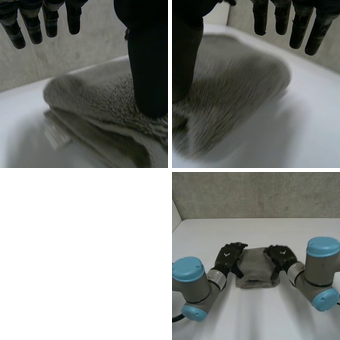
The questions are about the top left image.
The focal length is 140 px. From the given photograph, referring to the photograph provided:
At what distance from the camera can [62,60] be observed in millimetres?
667

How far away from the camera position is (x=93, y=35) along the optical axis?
2.417ft

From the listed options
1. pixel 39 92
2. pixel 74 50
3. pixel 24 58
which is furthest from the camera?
pixel 74 50

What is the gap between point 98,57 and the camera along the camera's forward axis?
2.529ft

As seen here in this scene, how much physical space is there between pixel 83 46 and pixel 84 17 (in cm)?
14.2

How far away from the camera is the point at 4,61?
542mm

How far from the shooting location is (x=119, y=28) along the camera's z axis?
0.819 meters

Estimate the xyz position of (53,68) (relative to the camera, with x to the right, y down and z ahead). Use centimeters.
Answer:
(-14.4, -7.2, 65.0)

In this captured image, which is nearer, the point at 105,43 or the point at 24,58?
the point at 24,58

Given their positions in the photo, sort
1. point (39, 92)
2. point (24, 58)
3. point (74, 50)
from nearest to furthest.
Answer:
point (39, 92)
point (24, 58)
point (74, 50)

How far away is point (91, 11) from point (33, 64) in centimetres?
40.3

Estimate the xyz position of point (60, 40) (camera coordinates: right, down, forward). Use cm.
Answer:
(-11.1, -20.7, 65.0)

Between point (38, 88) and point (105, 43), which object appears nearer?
point (38, 88)

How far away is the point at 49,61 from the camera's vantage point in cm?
63.5

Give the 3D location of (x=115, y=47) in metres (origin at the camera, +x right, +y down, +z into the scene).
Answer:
(0.187, -0.219, 0.822)

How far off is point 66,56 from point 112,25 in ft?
1.095

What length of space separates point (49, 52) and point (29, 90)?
0.670 ft

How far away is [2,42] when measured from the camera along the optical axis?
1.743 ft

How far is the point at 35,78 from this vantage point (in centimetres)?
61.2

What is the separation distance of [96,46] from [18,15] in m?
0.397

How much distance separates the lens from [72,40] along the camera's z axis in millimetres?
678

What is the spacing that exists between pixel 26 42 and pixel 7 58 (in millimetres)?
104
